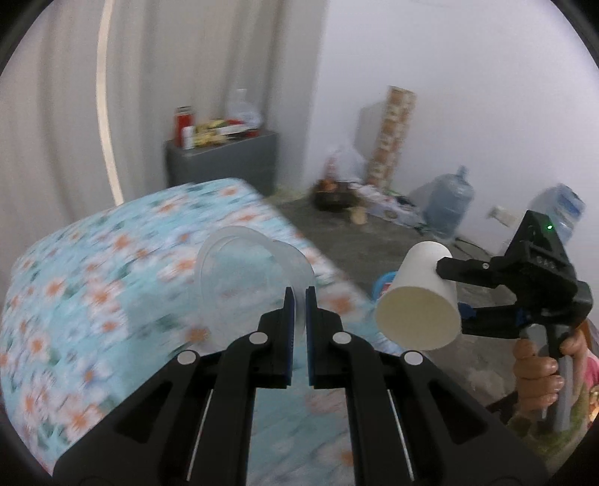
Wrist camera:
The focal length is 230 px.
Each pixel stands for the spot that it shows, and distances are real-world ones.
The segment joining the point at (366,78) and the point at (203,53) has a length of 42.8 in.
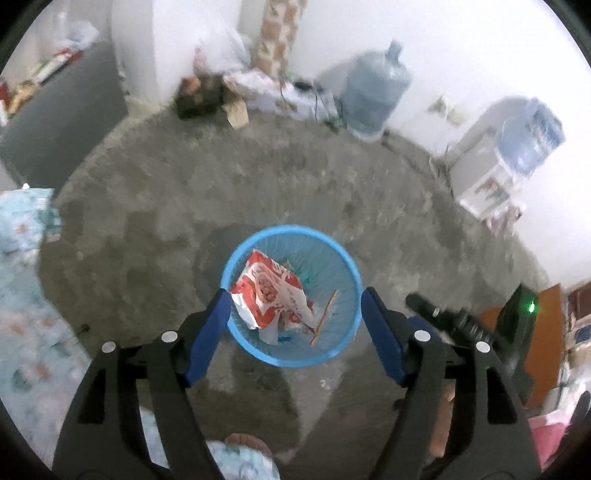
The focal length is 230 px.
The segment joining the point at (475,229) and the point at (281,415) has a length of 47.6 in.
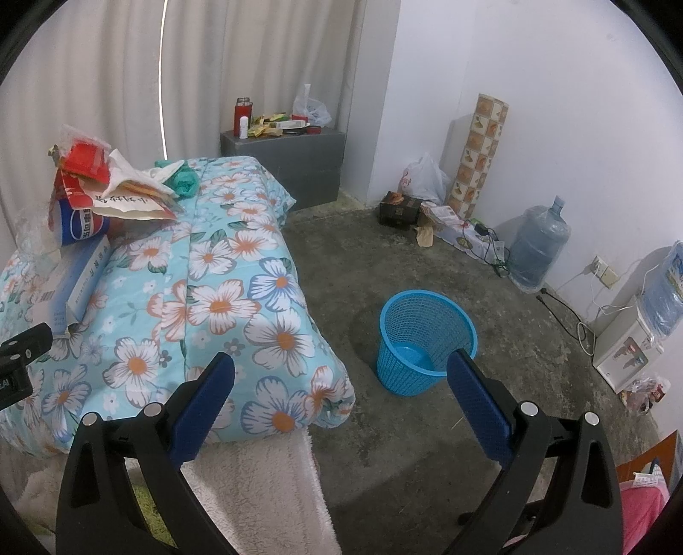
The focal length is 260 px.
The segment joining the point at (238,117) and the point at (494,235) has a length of 57.2 in.
